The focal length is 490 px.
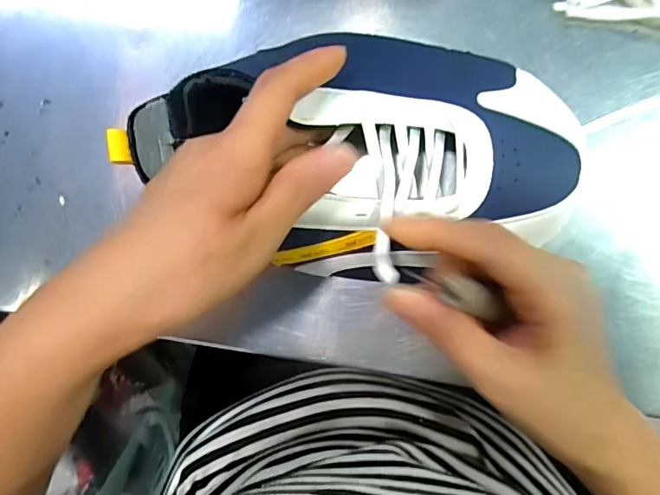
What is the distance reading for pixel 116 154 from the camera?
238 mm

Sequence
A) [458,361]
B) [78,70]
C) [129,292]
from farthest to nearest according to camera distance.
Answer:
[78,70], [458,361], [129,292]

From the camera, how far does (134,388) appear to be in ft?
2.434

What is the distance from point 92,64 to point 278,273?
0.635ft

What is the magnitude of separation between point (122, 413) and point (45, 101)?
0.487 meters

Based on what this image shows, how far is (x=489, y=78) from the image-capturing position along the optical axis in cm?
28.6

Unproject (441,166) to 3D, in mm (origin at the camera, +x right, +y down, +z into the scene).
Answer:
(60, -44, 265)

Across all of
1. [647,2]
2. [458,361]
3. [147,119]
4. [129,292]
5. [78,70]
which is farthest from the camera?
[78,70]

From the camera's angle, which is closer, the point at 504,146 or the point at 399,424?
the point at 504,146

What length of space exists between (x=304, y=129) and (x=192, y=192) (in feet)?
0.267

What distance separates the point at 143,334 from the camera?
7.29 inches

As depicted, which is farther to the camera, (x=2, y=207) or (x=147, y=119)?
(x=2, y=207)

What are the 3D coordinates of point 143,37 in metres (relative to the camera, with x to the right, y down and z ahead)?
(-0.126, -0.142, 0.333)

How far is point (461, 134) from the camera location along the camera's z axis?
0.263 metres

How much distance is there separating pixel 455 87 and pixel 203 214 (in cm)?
17.0

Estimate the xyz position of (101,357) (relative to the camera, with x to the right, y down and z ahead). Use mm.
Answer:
(-86, 42, 186)

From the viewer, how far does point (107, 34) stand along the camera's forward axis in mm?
338

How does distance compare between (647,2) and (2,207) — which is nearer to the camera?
(647,2)

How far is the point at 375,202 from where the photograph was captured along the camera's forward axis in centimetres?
25.3

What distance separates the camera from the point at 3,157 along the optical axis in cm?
35.1

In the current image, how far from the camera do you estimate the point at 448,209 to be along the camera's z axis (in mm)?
266

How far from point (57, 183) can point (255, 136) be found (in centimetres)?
21.7

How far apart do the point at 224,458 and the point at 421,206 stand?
0.251 meters
